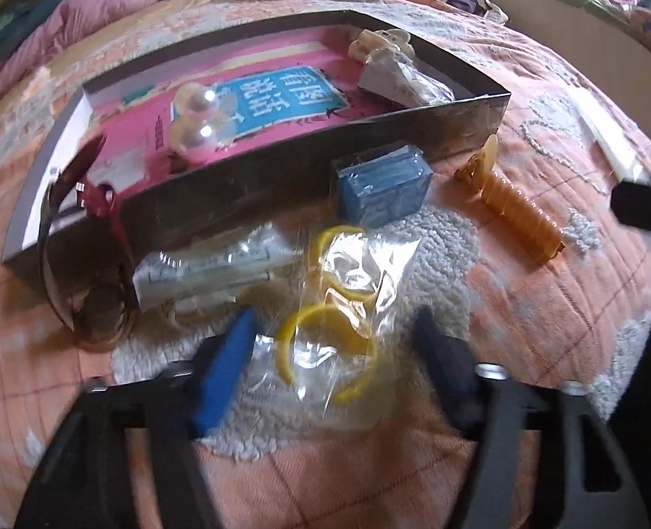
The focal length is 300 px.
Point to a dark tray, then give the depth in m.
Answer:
(254, 170), 0.113 m

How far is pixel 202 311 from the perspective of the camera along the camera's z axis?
0.11 metres

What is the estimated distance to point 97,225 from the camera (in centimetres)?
9.6

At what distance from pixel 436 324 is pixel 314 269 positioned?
48 mm

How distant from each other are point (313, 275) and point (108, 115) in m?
0.26

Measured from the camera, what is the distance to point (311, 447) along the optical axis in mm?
93

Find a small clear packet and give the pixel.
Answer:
(216, 269)

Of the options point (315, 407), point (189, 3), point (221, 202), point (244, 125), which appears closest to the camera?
point (315, 407)

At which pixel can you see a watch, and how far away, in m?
[98, 288], 0.114 m

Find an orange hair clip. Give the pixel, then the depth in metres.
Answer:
(513, 210), 0.138 metres

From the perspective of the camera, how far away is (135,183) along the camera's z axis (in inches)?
5.39

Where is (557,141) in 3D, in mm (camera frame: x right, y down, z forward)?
(188, -95, 174)

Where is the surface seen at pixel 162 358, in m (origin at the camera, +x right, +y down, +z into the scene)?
(-0.067, 0.040, 0.107)

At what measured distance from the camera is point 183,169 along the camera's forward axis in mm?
153

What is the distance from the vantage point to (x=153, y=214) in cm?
10.7

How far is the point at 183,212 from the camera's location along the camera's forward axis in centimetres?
11.5

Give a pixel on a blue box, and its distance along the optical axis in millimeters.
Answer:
(381,185), 119 millimeters

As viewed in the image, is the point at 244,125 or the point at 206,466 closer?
the point at 206,466

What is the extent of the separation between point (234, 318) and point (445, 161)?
0.474 ft

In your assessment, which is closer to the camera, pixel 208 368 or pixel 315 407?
pixel 208 368

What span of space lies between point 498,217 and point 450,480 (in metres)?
0.13

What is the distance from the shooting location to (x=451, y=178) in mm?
157
